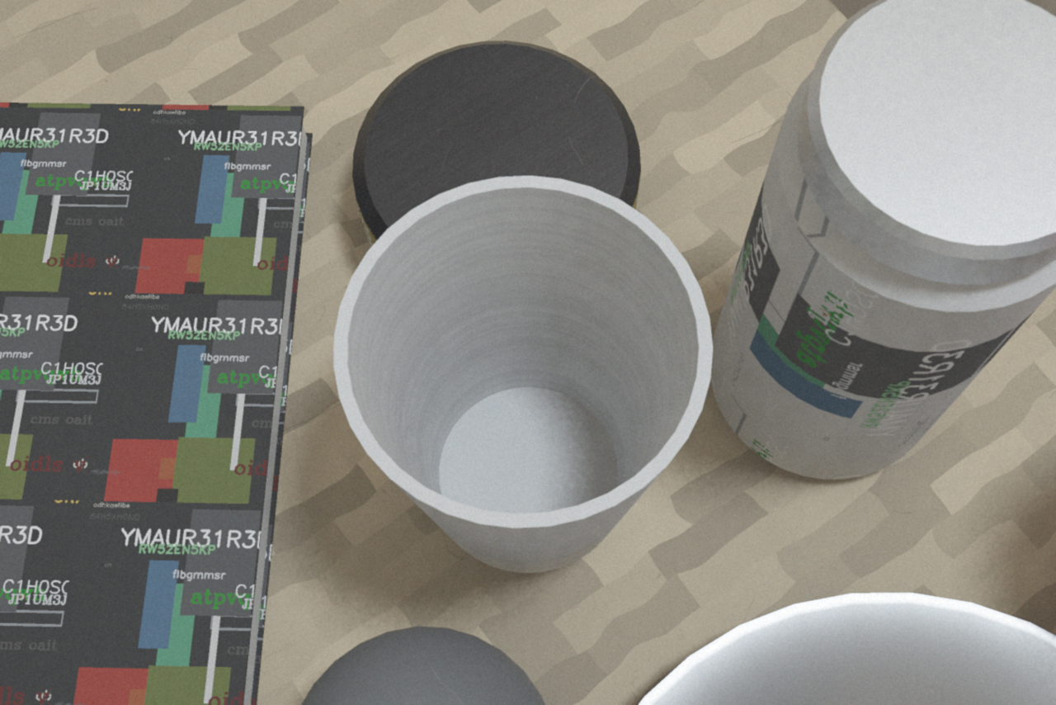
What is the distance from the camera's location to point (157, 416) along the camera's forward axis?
36.3 cm

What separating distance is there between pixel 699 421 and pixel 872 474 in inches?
2.05

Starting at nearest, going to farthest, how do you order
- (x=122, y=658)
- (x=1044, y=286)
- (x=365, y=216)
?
(x=1044, y=286) → (x=122, y=658) → (x=365, y=216)

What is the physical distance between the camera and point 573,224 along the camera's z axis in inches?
11.83

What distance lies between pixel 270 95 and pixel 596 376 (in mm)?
153

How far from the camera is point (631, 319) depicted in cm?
31.8

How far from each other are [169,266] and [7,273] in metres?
0.05

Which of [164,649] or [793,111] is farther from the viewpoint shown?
[164,649]

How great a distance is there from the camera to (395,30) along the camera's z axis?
1.413 ft

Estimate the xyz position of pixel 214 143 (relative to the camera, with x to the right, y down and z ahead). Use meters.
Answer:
(-0.097, -0.065, 0.396)

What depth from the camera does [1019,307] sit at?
0.847 ft

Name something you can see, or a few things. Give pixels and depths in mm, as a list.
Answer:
- cup (523, 363): 365 mm

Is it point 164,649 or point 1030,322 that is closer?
point 164,649

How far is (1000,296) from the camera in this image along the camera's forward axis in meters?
0.25

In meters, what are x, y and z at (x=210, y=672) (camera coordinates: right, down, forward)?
(-0.084, 0.084, 0.336)

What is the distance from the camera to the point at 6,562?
0.35m

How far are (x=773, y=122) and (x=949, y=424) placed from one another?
0.370ft

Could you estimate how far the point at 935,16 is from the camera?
25.5 centimetres
